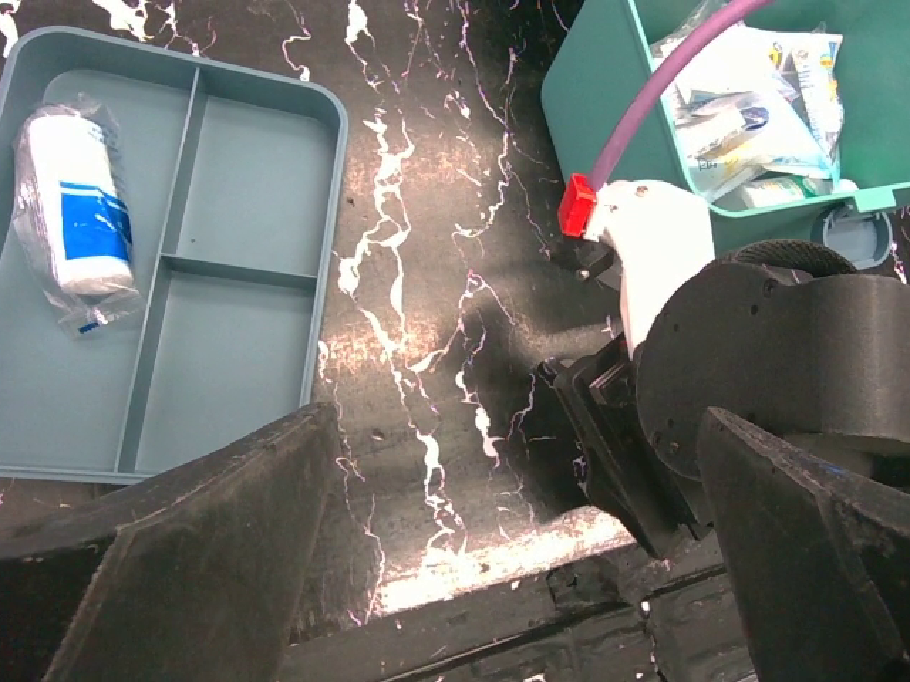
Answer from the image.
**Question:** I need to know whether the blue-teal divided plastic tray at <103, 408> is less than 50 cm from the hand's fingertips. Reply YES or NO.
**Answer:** YES

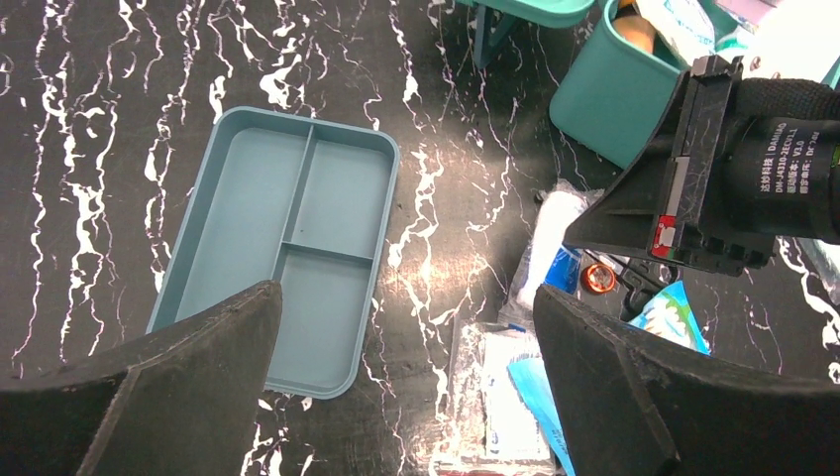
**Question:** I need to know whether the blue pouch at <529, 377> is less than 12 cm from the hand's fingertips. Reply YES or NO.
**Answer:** NO

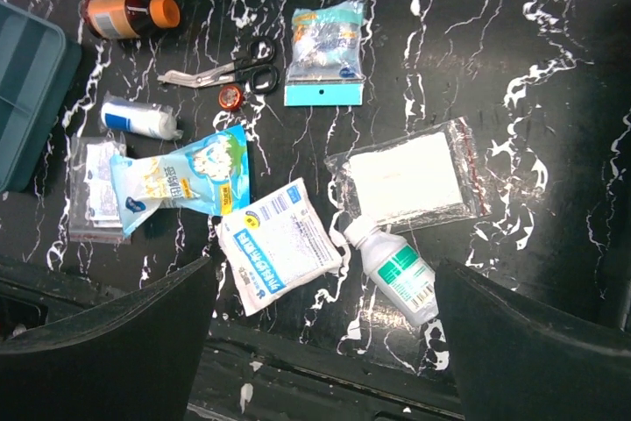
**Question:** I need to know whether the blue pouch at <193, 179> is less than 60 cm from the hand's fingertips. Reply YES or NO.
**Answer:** YES

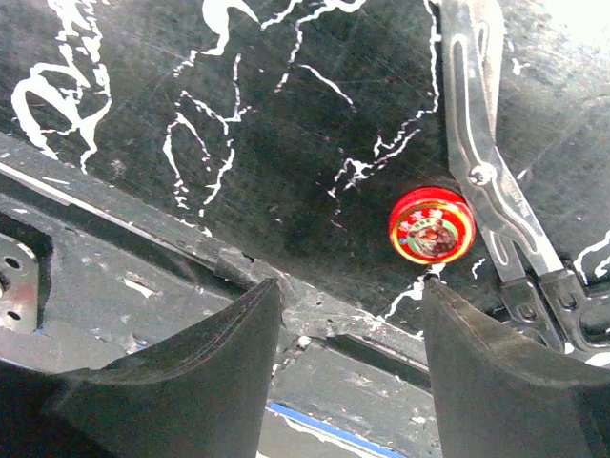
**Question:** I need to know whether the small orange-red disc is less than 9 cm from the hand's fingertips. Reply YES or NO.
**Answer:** YES

